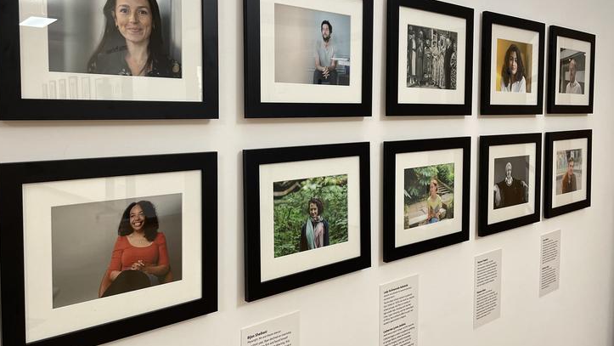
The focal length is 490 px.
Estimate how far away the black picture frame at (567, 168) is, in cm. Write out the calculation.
Edges: (567, 130), (566, 213)
True size ≈ 30.2 cm
Apparent size = sqrt((567 - 566)^2 + (213 - 130)^2) = 83 px
Distance = focal length * true size / apparent size = 490 * 30.2 / 83 = 178.3 cm
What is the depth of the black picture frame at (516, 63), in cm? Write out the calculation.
Edges: (513, 16), (511, 115)
True size ≈ 30.5 cm
Apparent size = sqrt((513 - 511)^2 + (115 - 16)^2) = 99 px
Distance = focal length * true size / apparent size = 490 * 30.5 / 99 = 151.0 cm
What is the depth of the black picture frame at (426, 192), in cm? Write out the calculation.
Edges: (424, 139), (424, 253)
True size ≈ 30.0 cm
Apparent size = 253 - 139 = 114 px
Distance = focal length * true size / apparent size = 490 * 30.0 / 114 = 128.9 cm
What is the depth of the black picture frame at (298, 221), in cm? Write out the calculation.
Edges: (298, 145), (298, 288)
True size ≈ 30.5 cm
Apparent size = 288 - 145 = 143 px
Distance = focal length * true size / apparent size = 490 * 30.5 / 143 = 104.5 cm
